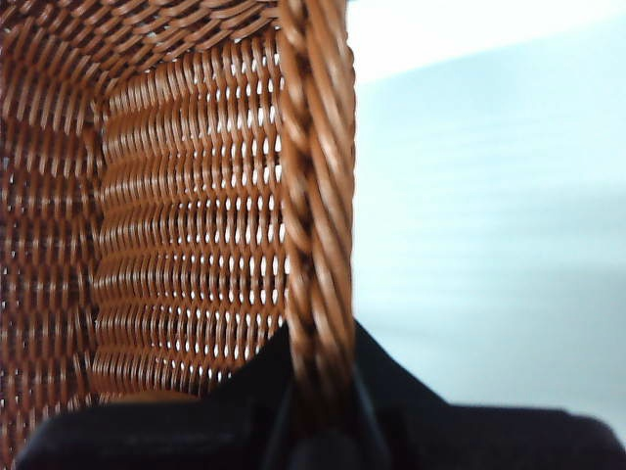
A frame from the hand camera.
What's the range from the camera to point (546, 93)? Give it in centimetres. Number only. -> 28.4
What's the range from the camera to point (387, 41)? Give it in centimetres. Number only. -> 37.4
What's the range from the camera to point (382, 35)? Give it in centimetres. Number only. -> 37.9
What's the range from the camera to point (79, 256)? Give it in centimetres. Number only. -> 22.9
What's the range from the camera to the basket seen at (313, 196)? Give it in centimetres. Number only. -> 9.2
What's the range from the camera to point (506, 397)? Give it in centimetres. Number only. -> 23.9
